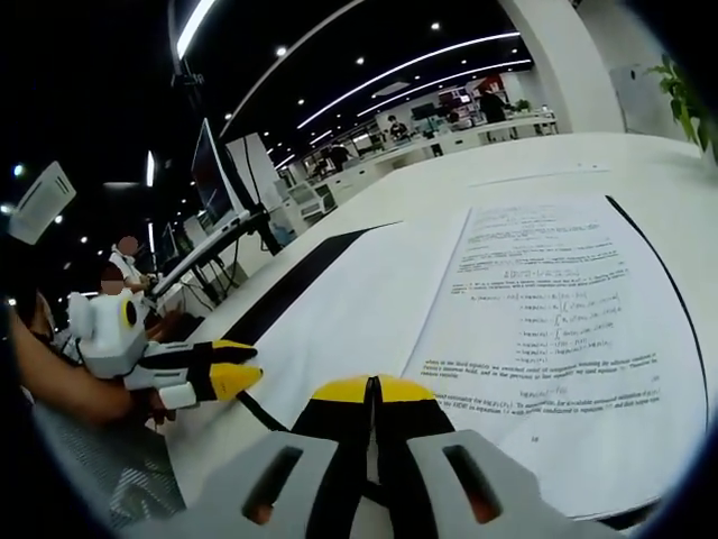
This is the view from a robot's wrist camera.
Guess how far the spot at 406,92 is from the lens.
488.7 cm

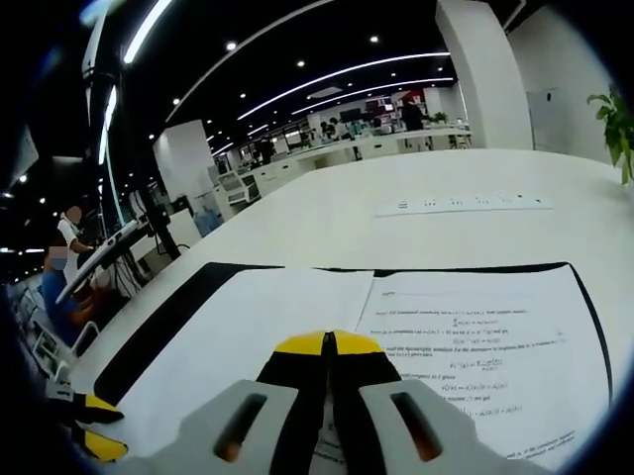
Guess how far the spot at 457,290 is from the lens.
11.9 cm

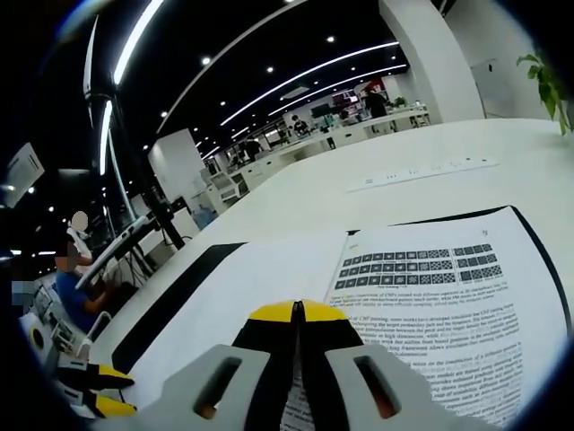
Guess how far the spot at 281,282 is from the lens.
17.1 cm

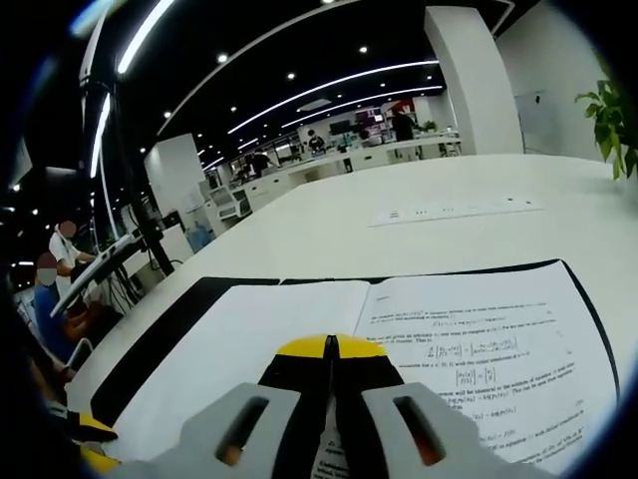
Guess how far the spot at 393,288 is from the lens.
15.3 cm

